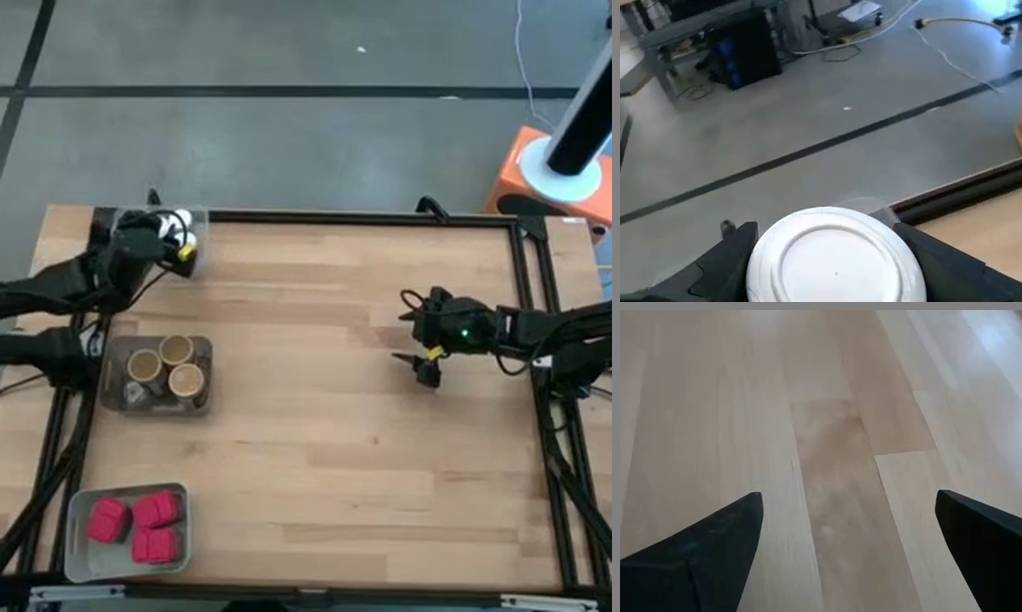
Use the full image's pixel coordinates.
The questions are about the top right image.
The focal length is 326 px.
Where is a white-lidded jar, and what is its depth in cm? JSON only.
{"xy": [836, 278], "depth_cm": 8.0}
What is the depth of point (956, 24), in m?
2.59
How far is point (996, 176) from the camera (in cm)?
33.0
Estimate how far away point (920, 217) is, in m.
0.33
